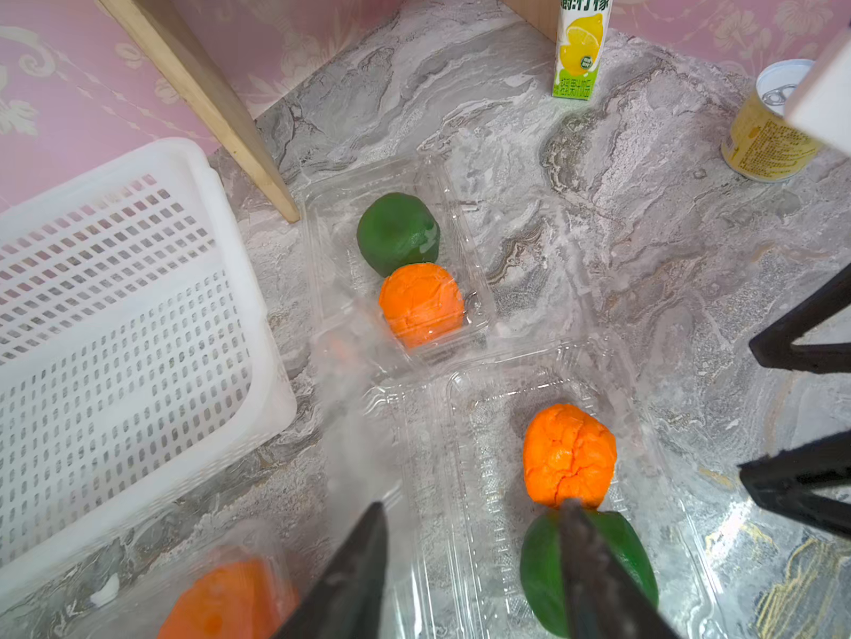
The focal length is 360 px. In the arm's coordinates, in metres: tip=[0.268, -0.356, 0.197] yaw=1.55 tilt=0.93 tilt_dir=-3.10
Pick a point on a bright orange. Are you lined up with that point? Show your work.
Bright orange: at (568, 444)
Going straight down, the gripper lands at: (497, 506)
Offset right in the picture ≈ 0.047 m
Offset up in the picture ≈ 0.033 m
Picture right, in the arm's axes = (cos(yaw), sin(yaw)) = (cos(1.55), sin(1.55)) = (0.021, 1.000)
Picture up, in the arm's axes = (-sin(yaw), cos(yaw)) = (-1.000, 0.021)
Move = offset right × picture right + offset up × picture up = 0.047 × (0.021, 1.000) + 0.033 × (-1.000, 0.021) = (-0.032, 0.048) m
Goal = tip + move = (0.268, -0.356) + (-0.032, 0.048) = (0.236, -0.308) m
Distance to move = √((-0.032)² + 0.048²) = 0.058 m
Lined up (within 0.02 m)? 0.058 ≥ 0.02, so no
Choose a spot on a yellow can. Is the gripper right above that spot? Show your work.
Yellow can: at (767, 150)
Going straight down, the gripper lands at: (497, 506)
Offset right in the picture ≈ 0.253 m
Offset up in the picture ≈ 0.264 m
Picture right, in the arm's axes = (cos(yaw), sin(yaw)) = (cos(1.55), sin(1.55)) = (0.021, 1.000)
Picture up, in the arm's axes = (-sin(yaw), cos(yaw)) = (-1.000, 0.021)
Move = offset right × picture right + offset up × picture up = 0.253 × (0.021, 1.000) + 0.264 × (-1.000, 0.021) = (-0.259, 0.259) m
Goal = tip + move = (0.268, -0.356) + (-0.259, 0.259) = (0.009, -0.097) m
Distance to move = √((-0.259)² + 0.259²) = 0.366 m
Lined up (within 0.02 m)? 0.366 ≥ 0.02, so no
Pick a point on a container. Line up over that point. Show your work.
Container: at (126, 383)
Going straight down, the gripper lands at: (497, 506)
Offset right in the picture ≈ -0.332 m
Offset up in the picture ≈ 0.094 m
Picture right, in the arm's axes = (cos(yaw), sin(yaw)) = (cos(1.55), sin(1.55)) = (0.021, 1.000)
Picture up, in the arm's axes = (-sin(yaw), cos(yaw)) = (-1.000, 0.021)
Move = offset right × picture right + offset up × picture up = -0.332 × (0.021, 1.000) + 0.094 × (-1.000, 0.021) = (-0.101, -0.330) m
Goal = tip + move = (0.268, -0.356) + (-0.101, -0.330) = (0.167, -0.686) m
Distance to move = √((-0.101)² + (-0.330)²) = 0.345 m
Lined up before moving (within 0.02 m)? 0.345 ≥ 0.02, so no
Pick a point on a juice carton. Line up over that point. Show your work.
Juice carton: at (582, 23)
Going straight down, the gripper lands at: (497, 506)
Offset right in the picture ≈ 0.099 m
Offset up in the picture ≈ 0.389 m
Picture right, in the arm's axes = (cos(yaw), sin(yaw)) = (cos(1.55), sin(1.55)) = (0.021, 1.000)
Picture up, in the arm's axes = (-sin(yaw), cos(yaw)) = (-1.000, 0.021)
Move = offset right × picture right + offset up × picture up = 0.099 × (0.021, 1.000) + 0.389 × (-1.000, 0.021) = (-0.387, 0.107) m
Goal = tip + move = (0.268, -0.356) + (-0.387, 0.107) = (-0.119, -0.249) m
Distance to move = √((-0.387)² + 0.107²) = 0.402 m
Lined up before moving (within 0.02 m)? 0.402 ≥ 0.02, so no
